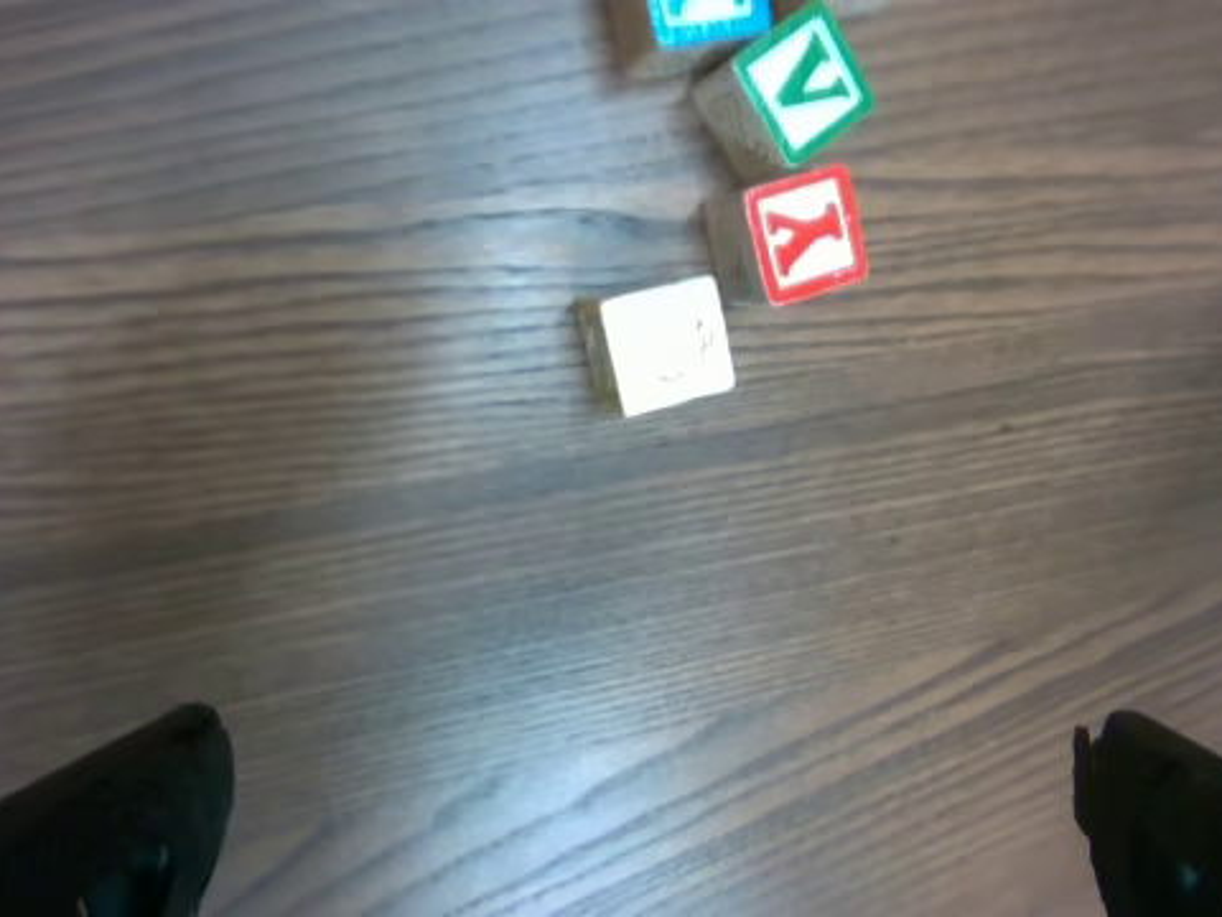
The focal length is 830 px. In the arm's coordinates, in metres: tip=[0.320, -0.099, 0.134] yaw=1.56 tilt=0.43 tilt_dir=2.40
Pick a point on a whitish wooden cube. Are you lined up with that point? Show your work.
Whitish wooden cube: pixel (655, 329)
Spot straight below the gripper: (496, 510)
Error right in the picture ≈ 0.036 m
Error up in the picture ≈ 0.050 m
Picture right, in the arm's axes = (cos(yaw), sin(yaw)) = (cos(1.56), sin(1.56)) = (0.011, 1.000)
Picture up, in the arm's axes = (-sin(yaw), cos(yaw)) = (-1.000, 0.011)
Move = error right × picture right + error up × picture up = 0.036 × (0.011, 1.000) + 0.050 × (-1.000, 0.011) = (-0.050, 0.037) m
New position = tip + move = (0.320, -0.099) + (-0.050, 0.037) = (0.270, -0.062) m
Distance to move = √((-0.050)² + 0.037²) = 0.062 m
Lined up (within 0.02 m)? 0.062 ≥ 0.02, so no
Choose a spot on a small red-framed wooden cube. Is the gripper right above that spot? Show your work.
Small red-framed wooden cube: pixel (785, 227)
Spot straight below the gripper: (496, 510)
Error right in the picture ≈ 0.070 m
Error up in the picture ≈ 0.077 m
Picture right, in the arm's axes = (cos(yaw), sin(yaw)) = (cos(1.56), sin(1.56)) = (0.011, 1.000)
Picture up, in the arm's axes = (-sin(yaw), cos(yaw)) = (-1.000, 0.011)
Move = error right × picture right + error up × picture up = 0.070 × (0.011, 1.000) + 0.077 × (-1.000, 0.011) = (-0.076, 0.071) m
New position = tip + move = (0.320, -0.099) + (-0.076, 0.071) = (0.244, -0.028) m
Distance to move = √((-0.076)² + 0.071²) = 0.104 m
Lined up (within 0.02 m)? 0.104 ≥ 0.02, so no
